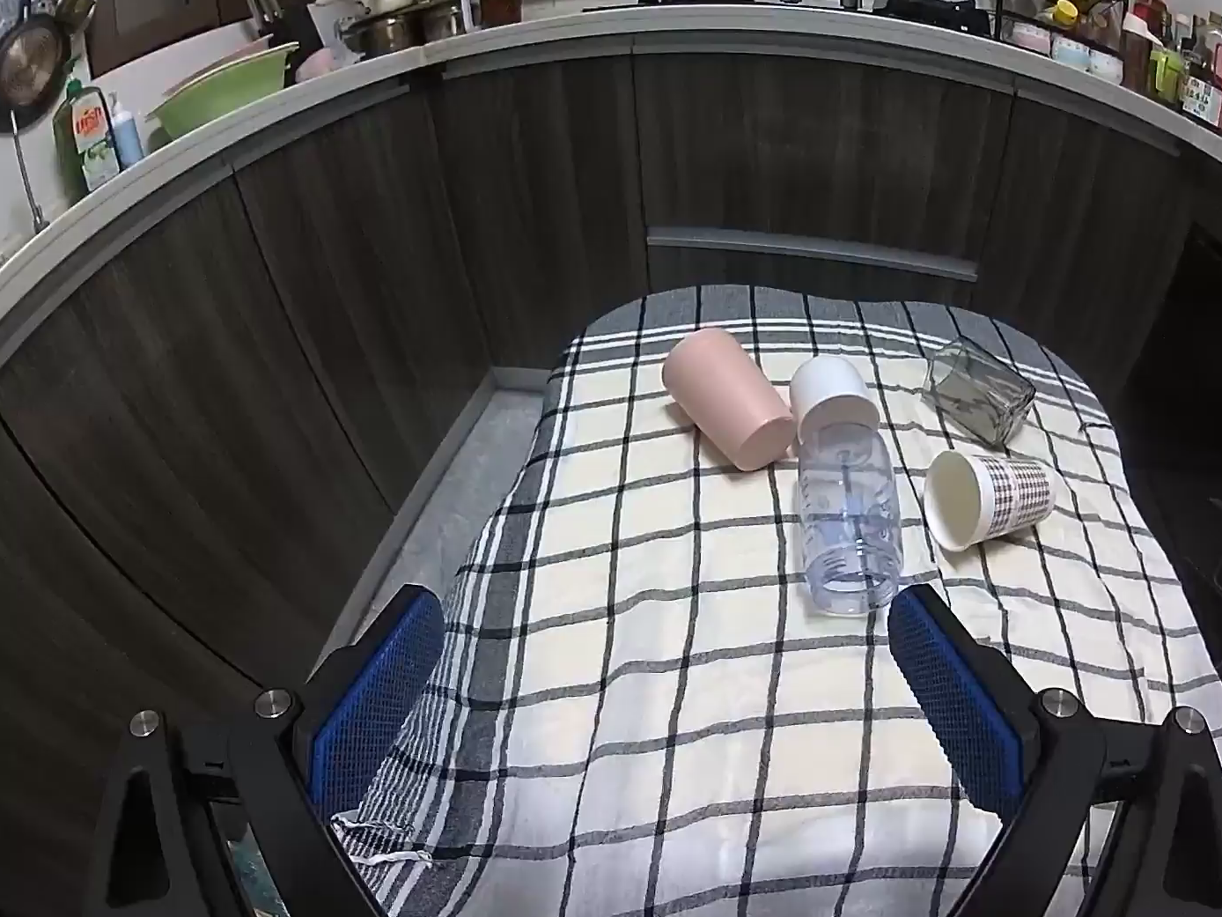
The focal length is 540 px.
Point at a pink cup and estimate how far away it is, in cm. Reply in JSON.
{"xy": [717, 384], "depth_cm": 41.3}
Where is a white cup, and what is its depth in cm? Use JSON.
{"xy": [977, 496], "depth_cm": 32.0}
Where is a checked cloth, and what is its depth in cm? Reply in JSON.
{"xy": [650, 765], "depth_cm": 26.3}
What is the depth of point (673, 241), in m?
0.901
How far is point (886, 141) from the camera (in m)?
0.693
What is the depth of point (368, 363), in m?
0.780
